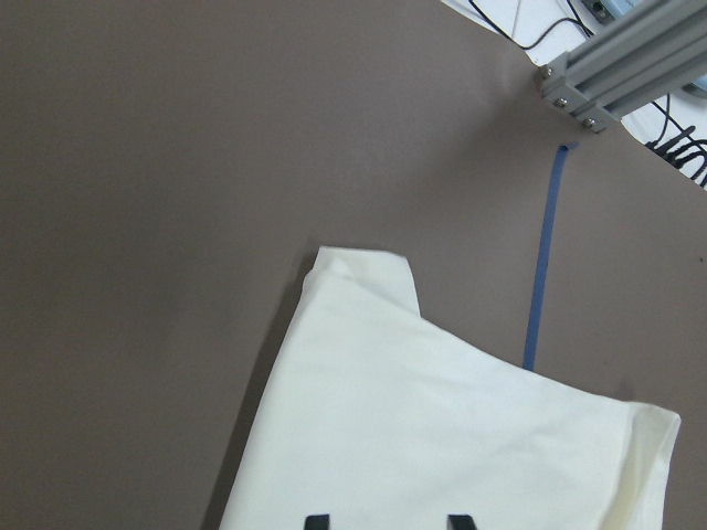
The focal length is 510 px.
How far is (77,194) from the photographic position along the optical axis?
23.8 cm

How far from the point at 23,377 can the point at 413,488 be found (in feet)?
0.653

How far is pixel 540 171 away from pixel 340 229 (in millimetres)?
183

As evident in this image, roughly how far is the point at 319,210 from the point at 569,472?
23.8 centimetres

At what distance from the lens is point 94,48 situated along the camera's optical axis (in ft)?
0.842

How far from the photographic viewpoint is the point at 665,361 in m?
0.412

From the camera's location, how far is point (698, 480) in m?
0.399

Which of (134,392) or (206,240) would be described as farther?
(206,240)

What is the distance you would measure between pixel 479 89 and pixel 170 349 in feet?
0.928

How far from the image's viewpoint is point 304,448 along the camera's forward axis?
259 millimetres

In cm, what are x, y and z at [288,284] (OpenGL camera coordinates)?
(-3.5, -0.9, -27.7)

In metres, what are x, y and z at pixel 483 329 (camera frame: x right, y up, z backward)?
(0.083, -0.040, -0.332)

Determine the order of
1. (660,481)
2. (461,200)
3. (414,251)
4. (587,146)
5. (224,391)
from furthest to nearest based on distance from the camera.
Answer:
(587,146), (660,481), (461,200), (414,251), (224,391)

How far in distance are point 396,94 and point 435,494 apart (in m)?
0.249

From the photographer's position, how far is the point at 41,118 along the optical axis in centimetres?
23.8

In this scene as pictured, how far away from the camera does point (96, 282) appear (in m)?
0.234

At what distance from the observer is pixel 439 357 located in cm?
31.1

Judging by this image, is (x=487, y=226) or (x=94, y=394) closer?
(x=94, y=394)

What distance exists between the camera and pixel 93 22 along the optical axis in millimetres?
259

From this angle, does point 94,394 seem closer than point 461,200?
Yes

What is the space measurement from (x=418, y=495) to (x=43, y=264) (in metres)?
0.221

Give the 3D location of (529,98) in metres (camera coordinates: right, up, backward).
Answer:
(0.138, 0.133, -0.403)

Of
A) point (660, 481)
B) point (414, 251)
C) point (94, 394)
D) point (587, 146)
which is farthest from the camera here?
point (587, 146)
